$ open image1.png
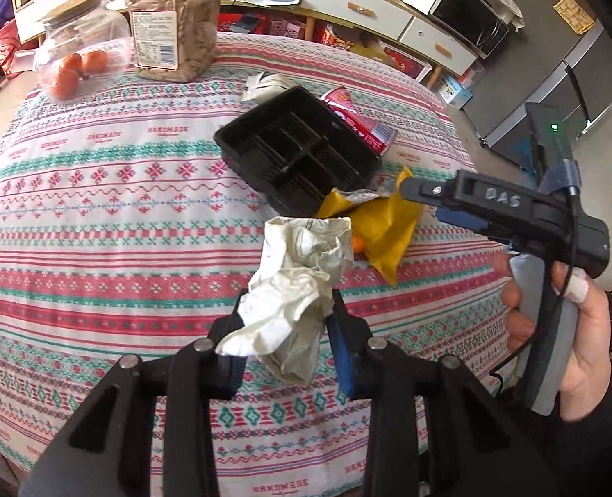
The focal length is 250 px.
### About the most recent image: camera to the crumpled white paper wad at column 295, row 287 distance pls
8.8 cm

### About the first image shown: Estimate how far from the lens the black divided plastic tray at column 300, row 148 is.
20.0 cm

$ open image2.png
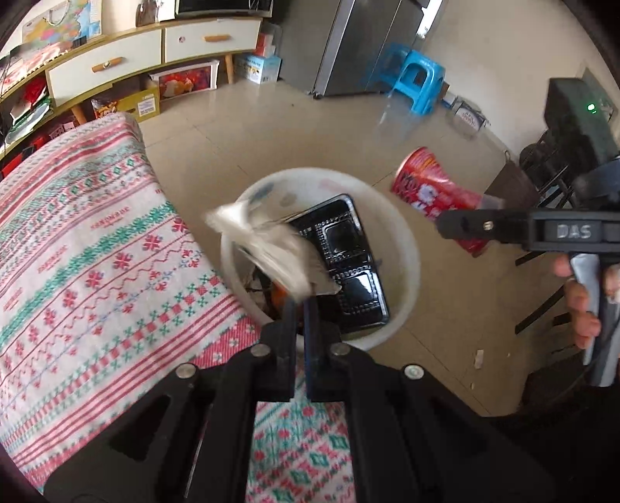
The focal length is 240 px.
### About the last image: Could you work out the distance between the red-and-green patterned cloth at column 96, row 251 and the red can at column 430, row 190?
25.1 cm

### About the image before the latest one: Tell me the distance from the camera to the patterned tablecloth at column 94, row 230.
14.5 cm

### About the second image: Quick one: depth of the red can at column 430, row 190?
14.0 cm

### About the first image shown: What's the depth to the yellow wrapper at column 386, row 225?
19.2 cm

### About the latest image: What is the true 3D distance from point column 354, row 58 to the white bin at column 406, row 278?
123.0 cm

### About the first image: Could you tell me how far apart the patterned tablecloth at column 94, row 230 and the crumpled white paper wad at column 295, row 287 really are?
17.2 cm

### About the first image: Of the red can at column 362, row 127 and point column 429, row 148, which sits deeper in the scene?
point column 429, row 148

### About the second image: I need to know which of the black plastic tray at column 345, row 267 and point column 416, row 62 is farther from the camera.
point column 416, row 62

